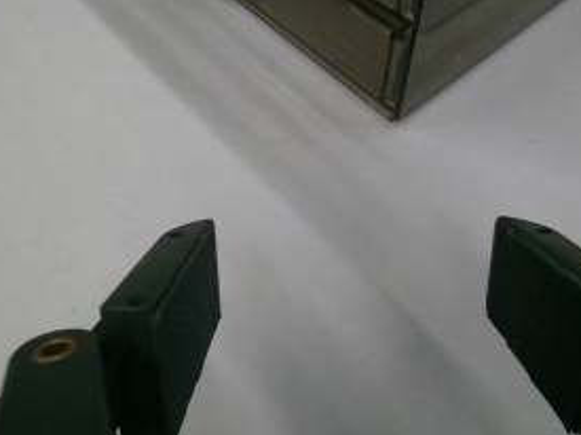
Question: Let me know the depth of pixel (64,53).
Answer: 18.7 cm.

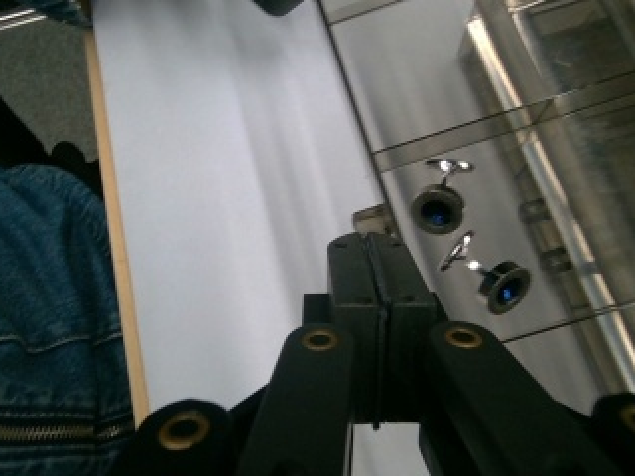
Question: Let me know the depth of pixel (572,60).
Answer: 23.8 cm.

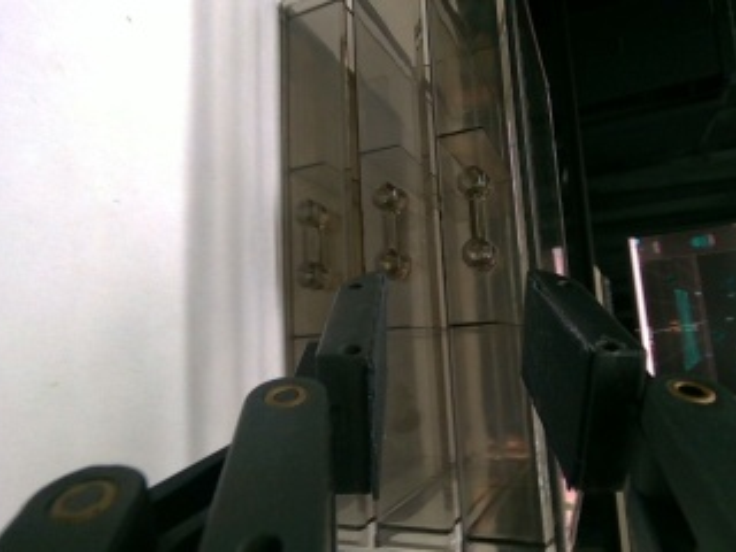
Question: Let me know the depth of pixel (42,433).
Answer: 12.6 cm.

